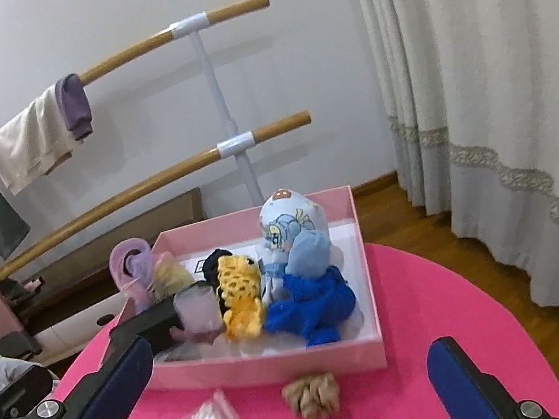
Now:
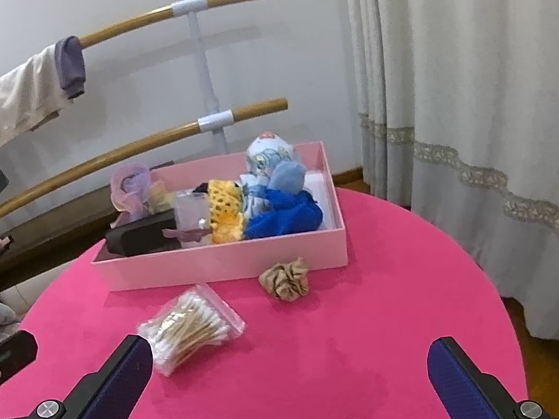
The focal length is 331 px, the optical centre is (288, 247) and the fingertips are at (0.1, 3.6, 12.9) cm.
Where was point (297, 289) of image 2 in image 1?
[326, 409]
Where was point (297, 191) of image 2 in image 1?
[322, 273]
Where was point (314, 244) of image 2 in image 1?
[345, 357]
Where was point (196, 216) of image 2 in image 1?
[204, 316]
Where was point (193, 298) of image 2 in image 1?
out of view
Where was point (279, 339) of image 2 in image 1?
out of view
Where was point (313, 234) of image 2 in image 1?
[343, 347]
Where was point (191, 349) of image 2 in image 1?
out of view
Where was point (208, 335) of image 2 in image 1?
out of view
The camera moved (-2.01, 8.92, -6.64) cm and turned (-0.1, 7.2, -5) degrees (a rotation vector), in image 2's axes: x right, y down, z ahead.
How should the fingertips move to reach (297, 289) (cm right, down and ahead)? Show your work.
Same point in image 1: (326, 409)
Lens distortion: too large to triangulate
Depth by eye ~ 30.6 cm
Right of the camera = (x - centre x) * depth / focal length = (297 - 288) * 30.6 / 331 = 0.8 cm
Down from the camera = (y - centre y) * depth / focal length = (289 - 247) * 30.6 / 331 = 3.9 cm
Offset = (right, down, depth) - fingertips = (0.8, 3.9, 30.6) - (0.1, 3.6, 12.9) = (0.7, 0.3, 17.7) cm
Between the fingers? no
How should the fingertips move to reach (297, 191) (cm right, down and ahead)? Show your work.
Same point in image 1: (322, 273)
Lens distortion: small
Corrected for the turn = (322, 273) rotated by (0.1, -7.2, 5) degrees = (278, 273)
Disparity in y = 273 - 191 = 82 px
Pixels from centre = 273 - 247 = 26 px
Depth = (focal length * move down - pixels from centre * move ahead) / disparity = (331 * 8.92 - 26 * (-6.64)) / 82 = (2952.52 - (-172.64)) / 82 = 3125.16 / 82 = 38.1 cm
Right of the camera = (x - centre x) * depth / focal length = (297 - 288) * 38.1 / 331 = 1.0 cm
Down from the camera = (y - centre y) * depth / focal length = (191 - 247) * 38.1 / 331 = -6.4 cm
Offset = (right, down, depth) - fingertips = (1.0, -6.4, 38.1) - (0.1, 3.6, 12.9) = (0.9, -10.0, 25.2) cm
Between the fingers? no
